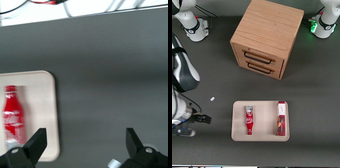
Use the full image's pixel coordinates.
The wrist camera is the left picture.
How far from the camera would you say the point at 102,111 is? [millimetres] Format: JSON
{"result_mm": 383}

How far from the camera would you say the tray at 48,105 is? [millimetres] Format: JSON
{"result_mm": 412}

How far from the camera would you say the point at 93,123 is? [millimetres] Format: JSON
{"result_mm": 388}

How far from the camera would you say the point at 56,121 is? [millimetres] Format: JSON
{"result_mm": 409}

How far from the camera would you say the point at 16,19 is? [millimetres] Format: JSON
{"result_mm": 428}

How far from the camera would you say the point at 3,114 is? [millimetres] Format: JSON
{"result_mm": 440}

